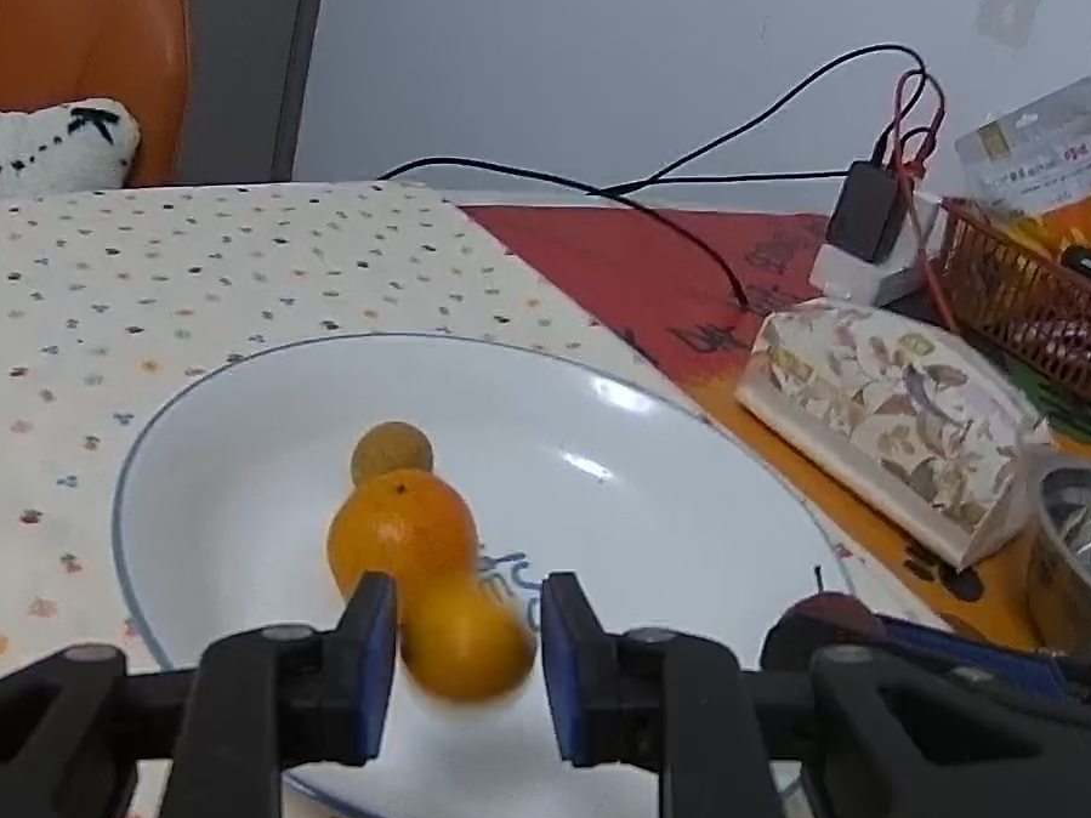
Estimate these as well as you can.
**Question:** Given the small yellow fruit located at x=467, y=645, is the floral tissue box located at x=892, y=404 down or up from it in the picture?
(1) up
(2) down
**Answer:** (1) up

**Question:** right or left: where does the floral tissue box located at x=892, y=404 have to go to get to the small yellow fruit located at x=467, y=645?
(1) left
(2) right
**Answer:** (1) left

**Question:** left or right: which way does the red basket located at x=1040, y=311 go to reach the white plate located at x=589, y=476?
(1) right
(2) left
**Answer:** (2) left

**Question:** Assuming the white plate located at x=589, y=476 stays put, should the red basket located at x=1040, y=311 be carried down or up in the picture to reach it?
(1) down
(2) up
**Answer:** (1) down

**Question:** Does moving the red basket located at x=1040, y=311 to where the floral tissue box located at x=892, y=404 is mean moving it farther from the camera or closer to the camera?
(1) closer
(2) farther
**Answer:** (1) closer

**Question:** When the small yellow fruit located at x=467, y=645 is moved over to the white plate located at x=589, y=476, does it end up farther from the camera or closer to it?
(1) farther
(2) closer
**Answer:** (1) farther

